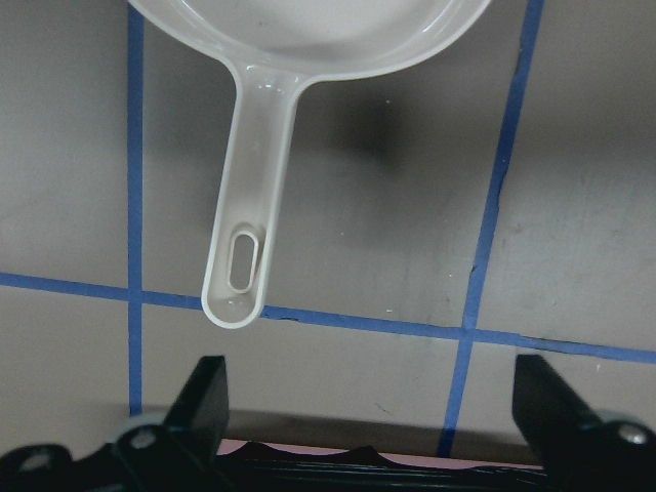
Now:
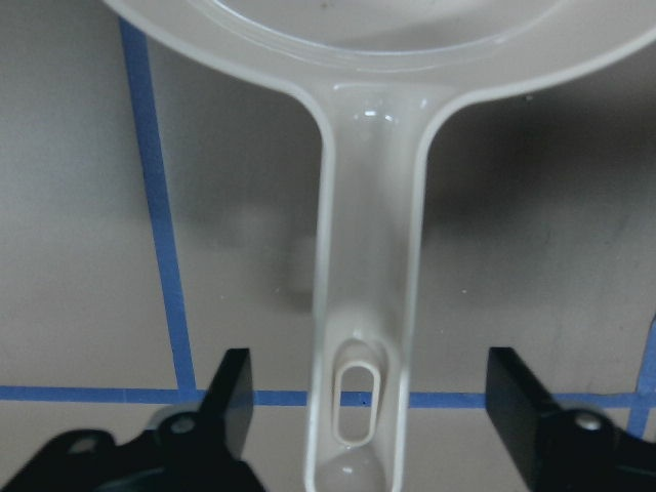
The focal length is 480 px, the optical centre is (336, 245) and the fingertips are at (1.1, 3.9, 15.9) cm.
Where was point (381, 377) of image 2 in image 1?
[259, 245]
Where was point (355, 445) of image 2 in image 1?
[239, 292]
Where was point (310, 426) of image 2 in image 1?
[206, 270]
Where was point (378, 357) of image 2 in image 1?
[259, 234]
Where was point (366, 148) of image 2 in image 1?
[262, 105]
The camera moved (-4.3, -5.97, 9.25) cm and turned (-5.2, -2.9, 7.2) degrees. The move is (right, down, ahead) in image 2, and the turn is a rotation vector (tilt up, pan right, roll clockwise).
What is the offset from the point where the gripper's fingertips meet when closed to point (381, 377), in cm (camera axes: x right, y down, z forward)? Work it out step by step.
Match in image 1: (259, 245)
Lens distortion: small
Corrected for the turn = (259, 245) rotated by (5.2, 2.9, -7.2) degrees = (281, 210)
Disparity in y = 210 - 377 = -167 px
Pixels from centre = 210 - 245 = -35 px
Depth = (focal length * move down - pixels from centre * move ahead) / disparity = (480 * (-5.97) - (-35) * 9.25) / (-167) = (-2865.6 - (-323.75)) / (-167) = -2541.85 / (-167) = 15.2 cm
Right of the camera = (x - centre x) * depth / focal length = (381 - 336) * 15.2 / 480 = 1.4 cm
Down from the camera = (y - centre y) * depth / focal length = (377 - 245) * 15.2 / 480 = 4.2 cm
Offset = (right, down, depth) - fingertips = (1.4, 4.2, 15.2) - (1.1, 3.9, 15.9) = (0.3, 0.3, -0.7) cm
Between the fingers? yes
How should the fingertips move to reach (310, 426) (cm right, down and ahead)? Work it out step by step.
Match in image 1: (206, 270)
Lens distortion: small
Corrected for the turn = (206, 270) rotated by (5.2, 2.9, -7.2) degrees = (233, 241)
Disparity in y = 241 - 426 = -185 px
Pixels from centre = 241 - 245 = -4 px
Depth = (focal length * move down - pixels from centre * move ahead) / disparity = (480 * (-5.97) - (-4) * 9.25) / (-185) = (-2865.6 - (-37)) / (-185) = -2828.6 / (-185) = 15.3 cm
Right of the camera = (x - centre x) * depth / focal length = (310 - 336) * 15.3 / 480 = -0.8 cm
Down from the camera = (y - centre y) * depth / focal length = (426 - 245) * 15.3 / 480 = 5.8 cm
Offset = (right, down, depth) - fingertips = (-0.8, 5.8, 15.3) - (1.1, 3.9, 15.9) = (-1.9, 1.9, -0.6) cm
Between the fingers? maybe
